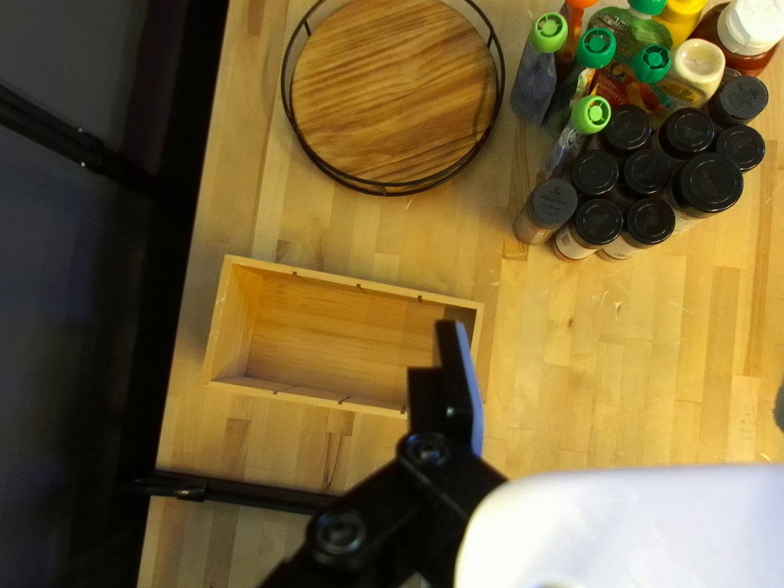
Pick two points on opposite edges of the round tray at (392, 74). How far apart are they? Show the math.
Actual span ≈ 24.7 cm
Edges: (281, 94), (502, 94)
Span in the image = 502 - 281 = 221 px
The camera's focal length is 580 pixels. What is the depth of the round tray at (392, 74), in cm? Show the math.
Distance from the camera = focal length * actual span / span in the image = 580 * 24.7 / 221 = 64.8 cm
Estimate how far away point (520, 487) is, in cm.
8.0
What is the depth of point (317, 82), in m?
0.65
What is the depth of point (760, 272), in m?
0.62
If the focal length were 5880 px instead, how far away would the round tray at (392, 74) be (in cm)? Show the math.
Distance from the camera = focal length * actual span / span in the image = 5880 * 24.7 / 221 = 657.2 cm
